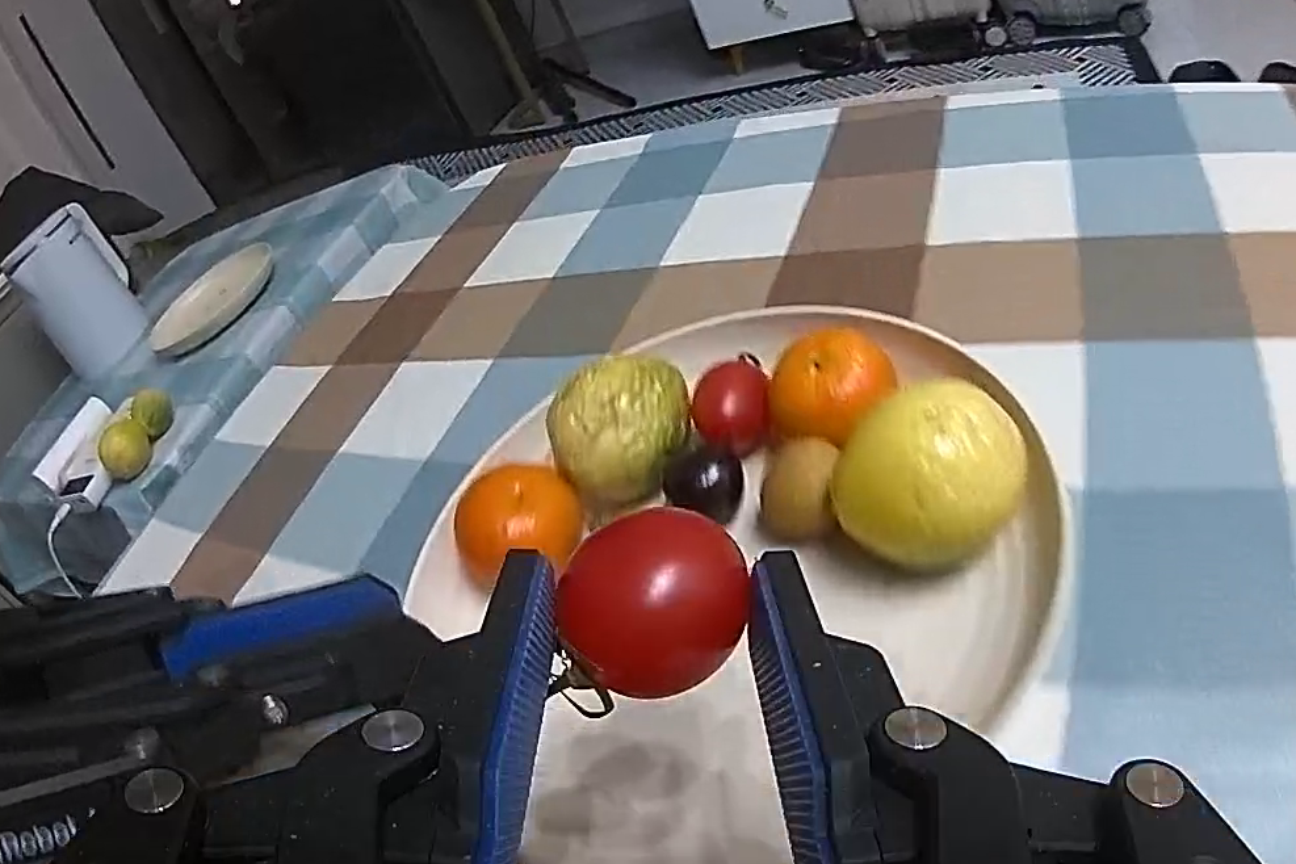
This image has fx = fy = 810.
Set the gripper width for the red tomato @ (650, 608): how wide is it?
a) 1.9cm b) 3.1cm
b) 3.1cm
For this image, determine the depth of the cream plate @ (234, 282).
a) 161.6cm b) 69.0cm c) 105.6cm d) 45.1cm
c) 105.6cm
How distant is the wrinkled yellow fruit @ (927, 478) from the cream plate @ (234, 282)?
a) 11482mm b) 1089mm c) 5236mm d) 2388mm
b) 1089mm
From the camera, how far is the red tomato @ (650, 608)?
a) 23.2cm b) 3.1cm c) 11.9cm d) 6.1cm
c) 11.9cm
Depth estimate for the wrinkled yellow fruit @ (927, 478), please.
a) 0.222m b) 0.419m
a) 0.222m
